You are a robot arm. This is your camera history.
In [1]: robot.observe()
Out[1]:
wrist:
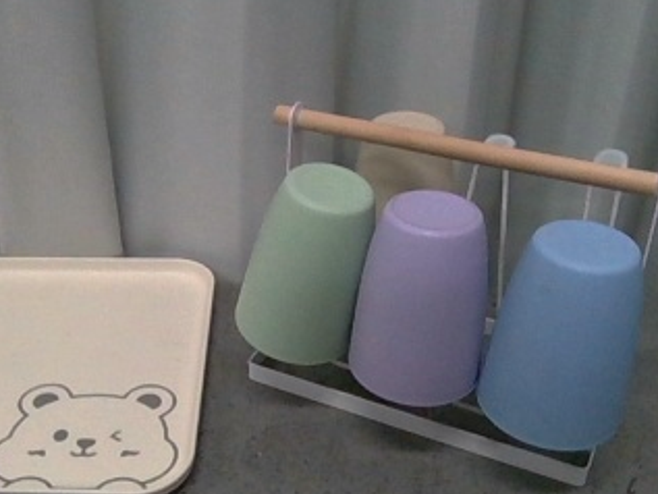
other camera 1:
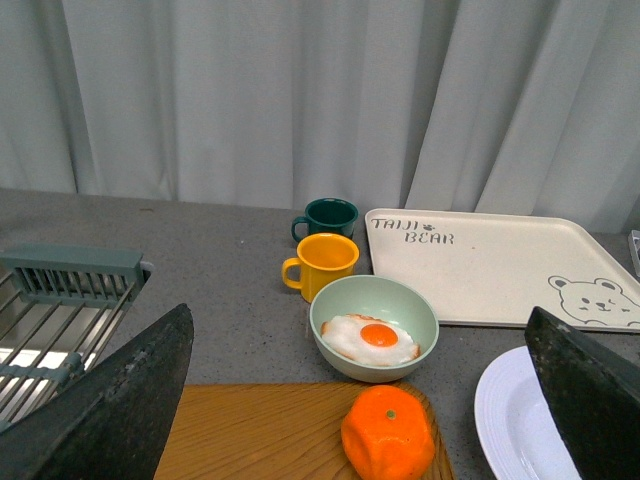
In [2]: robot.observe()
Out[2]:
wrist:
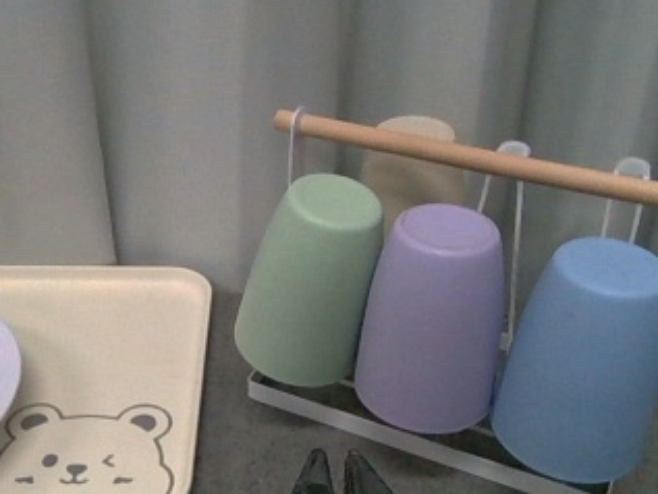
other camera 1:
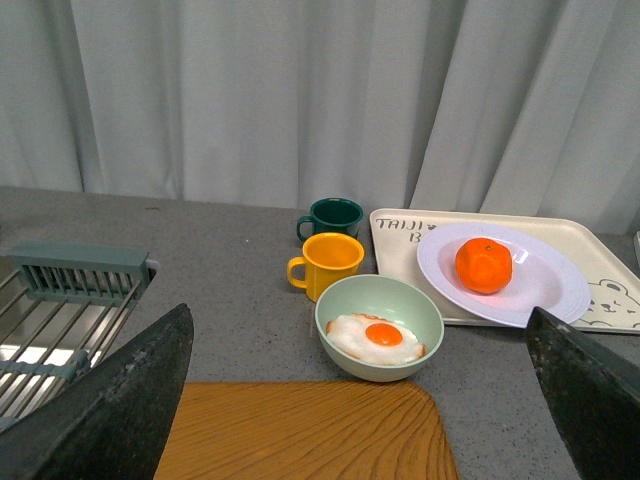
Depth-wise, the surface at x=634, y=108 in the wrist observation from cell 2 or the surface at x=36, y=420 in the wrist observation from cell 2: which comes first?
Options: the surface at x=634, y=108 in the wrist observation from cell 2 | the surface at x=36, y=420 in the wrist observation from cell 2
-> the surface at x=36, y=420 in the wrist observation from cell 2
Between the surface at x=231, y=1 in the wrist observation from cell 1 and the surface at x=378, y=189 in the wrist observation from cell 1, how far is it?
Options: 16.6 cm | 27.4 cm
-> 16.6 cm
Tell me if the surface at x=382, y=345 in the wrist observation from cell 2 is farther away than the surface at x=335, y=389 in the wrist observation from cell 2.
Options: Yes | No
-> No
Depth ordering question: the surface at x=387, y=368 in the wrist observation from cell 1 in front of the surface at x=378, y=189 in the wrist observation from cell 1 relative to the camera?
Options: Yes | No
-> Yes
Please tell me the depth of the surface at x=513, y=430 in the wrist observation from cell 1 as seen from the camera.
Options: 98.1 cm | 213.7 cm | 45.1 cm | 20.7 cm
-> 45.1 cm
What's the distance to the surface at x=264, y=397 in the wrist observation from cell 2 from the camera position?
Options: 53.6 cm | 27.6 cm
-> 53.6 cm
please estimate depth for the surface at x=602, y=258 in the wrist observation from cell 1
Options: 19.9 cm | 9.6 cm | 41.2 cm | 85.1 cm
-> 41.2 cm
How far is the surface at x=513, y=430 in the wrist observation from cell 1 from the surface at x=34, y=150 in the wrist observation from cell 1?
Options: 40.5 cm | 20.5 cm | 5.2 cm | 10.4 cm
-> 40.5 cm
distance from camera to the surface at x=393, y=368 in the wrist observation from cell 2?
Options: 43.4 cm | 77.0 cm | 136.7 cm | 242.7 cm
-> 43.4 cm
